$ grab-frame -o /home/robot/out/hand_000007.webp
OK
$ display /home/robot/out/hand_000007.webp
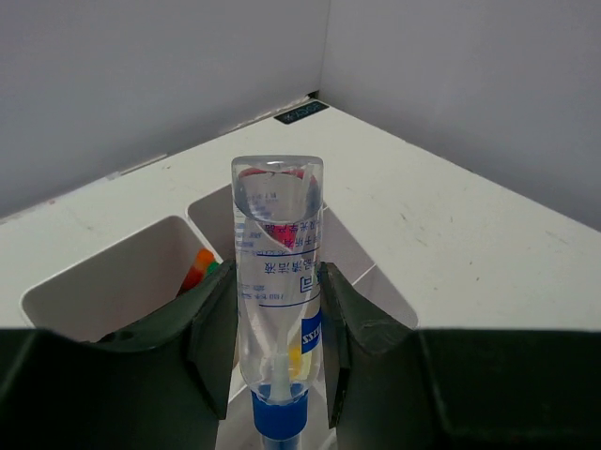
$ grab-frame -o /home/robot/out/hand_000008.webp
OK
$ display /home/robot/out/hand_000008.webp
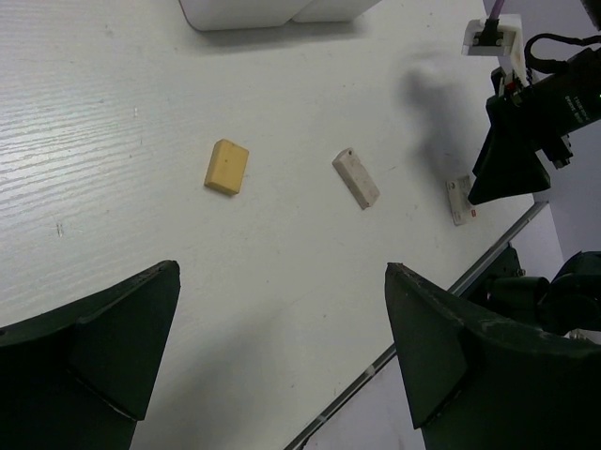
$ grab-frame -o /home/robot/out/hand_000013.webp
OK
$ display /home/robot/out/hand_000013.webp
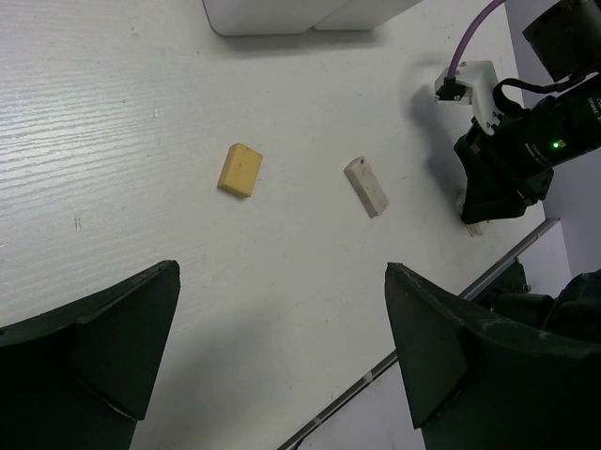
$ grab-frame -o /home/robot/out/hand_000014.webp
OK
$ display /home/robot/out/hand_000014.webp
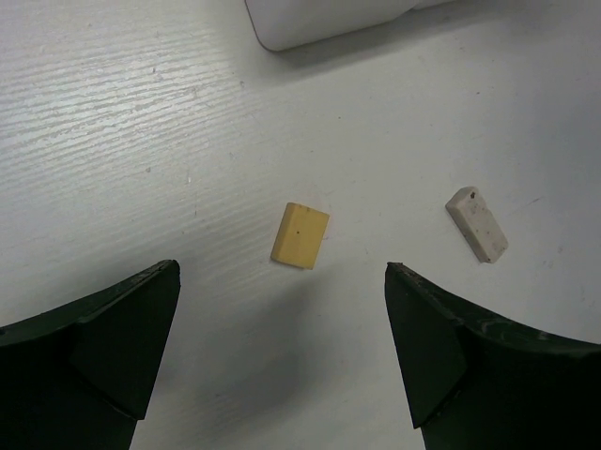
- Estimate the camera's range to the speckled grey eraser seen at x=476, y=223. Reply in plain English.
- It's roughly 24 cm from the lens.
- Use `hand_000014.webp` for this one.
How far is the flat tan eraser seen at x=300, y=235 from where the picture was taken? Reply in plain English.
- Close to 20 cm.
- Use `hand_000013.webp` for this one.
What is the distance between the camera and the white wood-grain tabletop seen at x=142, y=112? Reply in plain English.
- Looks like 23 cm.
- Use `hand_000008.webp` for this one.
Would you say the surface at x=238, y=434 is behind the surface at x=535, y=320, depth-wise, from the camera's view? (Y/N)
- N
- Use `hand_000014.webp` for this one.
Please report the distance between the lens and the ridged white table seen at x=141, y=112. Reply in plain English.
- Maybe 17 cm.
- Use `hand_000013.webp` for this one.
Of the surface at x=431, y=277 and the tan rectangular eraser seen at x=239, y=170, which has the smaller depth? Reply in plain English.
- The tan rectangular eraser seen at x=239, y=170, I think.
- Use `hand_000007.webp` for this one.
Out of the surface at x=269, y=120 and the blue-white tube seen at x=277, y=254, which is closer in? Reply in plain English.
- the blue-white tube seen at x=277, y=254
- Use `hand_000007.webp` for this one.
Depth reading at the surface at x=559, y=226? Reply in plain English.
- Its depth is about 45 cm.
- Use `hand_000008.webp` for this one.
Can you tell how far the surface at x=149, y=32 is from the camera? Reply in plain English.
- Looks like 24 cm.
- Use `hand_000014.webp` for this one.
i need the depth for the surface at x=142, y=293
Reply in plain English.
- The depth is 12 cm.
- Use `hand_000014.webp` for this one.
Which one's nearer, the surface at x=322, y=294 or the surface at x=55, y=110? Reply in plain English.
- Pretty sure it's the surface at x=55, y=110.
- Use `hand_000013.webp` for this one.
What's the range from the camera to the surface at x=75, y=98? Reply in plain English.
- Close to 21 cm.
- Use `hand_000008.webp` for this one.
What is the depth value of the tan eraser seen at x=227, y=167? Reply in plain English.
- I'd say 25 cm.
